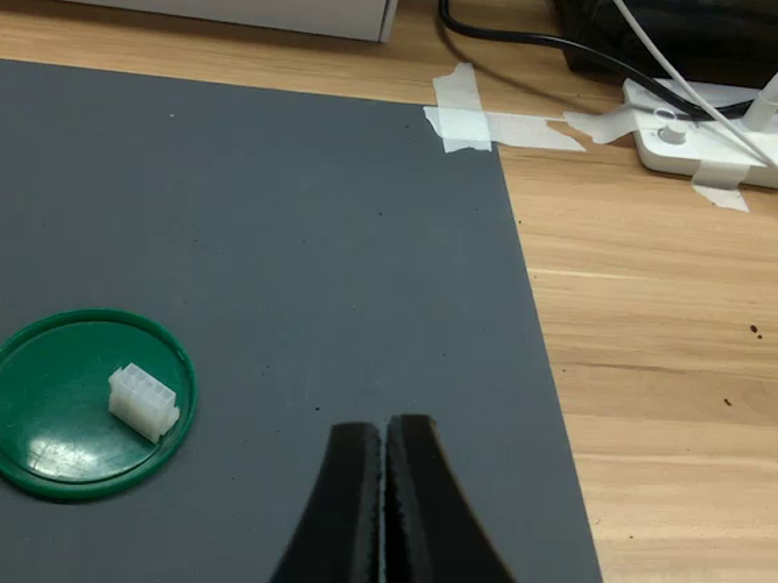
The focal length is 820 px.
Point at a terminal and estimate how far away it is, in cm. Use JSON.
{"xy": [143, 401], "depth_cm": 32.1}
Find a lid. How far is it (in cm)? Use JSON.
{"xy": [41, 452], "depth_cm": 31.9}
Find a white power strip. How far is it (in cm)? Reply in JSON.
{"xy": [698, 140], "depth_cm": 50.5}
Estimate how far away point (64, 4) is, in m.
0.531
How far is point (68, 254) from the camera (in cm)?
39.3
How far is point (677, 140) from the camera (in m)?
0.502
